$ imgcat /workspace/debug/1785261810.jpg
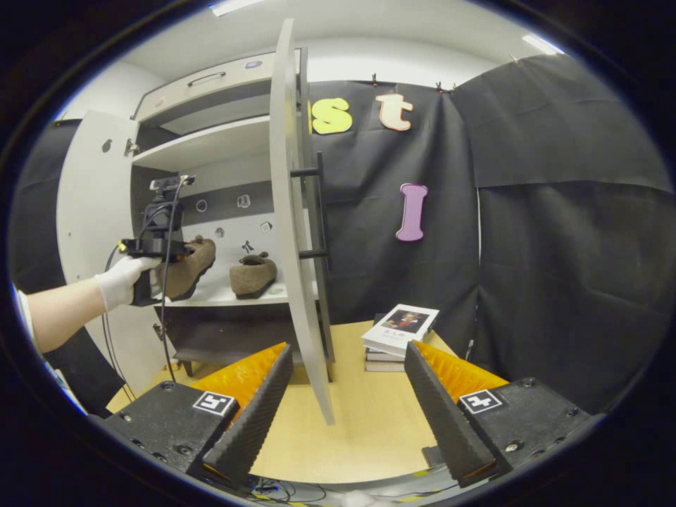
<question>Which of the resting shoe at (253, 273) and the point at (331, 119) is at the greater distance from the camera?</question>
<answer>The point at (331, 119).</answer>
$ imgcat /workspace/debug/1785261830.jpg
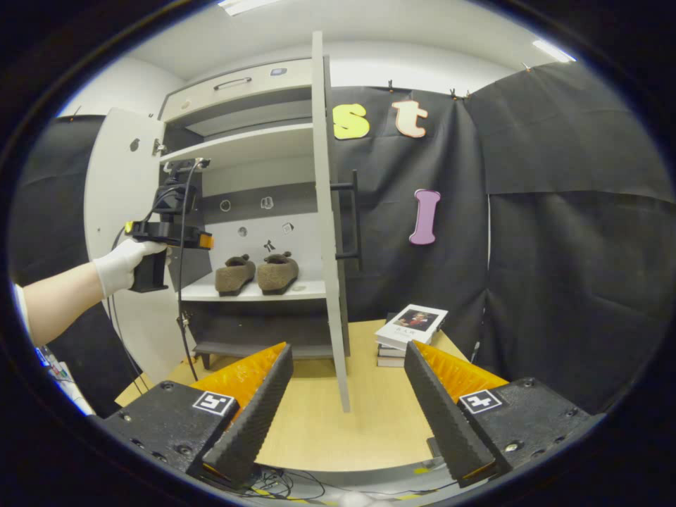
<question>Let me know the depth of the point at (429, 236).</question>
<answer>Roughly 103.5 cm.</answer>
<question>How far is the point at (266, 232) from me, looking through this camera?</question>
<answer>Roughly 80.7 cm.</answer>
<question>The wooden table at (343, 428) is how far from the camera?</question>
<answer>Roughly 39.8 cm.</answer>
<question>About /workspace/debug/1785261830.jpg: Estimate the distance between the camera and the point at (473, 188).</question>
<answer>Roughly 96.4 cm.</answer>
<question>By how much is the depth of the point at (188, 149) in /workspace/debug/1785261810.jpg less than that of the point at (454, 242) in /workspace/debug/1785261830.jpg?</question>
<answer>57.1 cm.</answer>
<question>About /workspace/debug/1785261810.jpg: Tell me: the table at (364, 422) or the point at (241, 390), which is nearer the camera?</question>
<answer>The point at (241, 390).</answer>
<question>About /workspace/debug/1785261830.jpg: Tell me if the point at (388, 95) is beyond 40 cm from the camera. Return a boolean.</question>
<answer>True</answer>
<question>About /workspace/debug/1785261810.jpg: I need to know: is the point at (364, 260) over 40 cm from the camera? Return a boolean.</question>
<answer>True</answer>
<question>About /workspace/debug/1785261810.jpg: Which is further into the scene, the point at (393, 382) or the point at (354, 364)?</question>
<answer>The point at (354, 364).</answer>
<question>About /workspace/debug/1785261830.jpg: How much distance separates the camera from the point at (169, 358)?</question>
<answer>Roughly 42.4 cm.</answer>
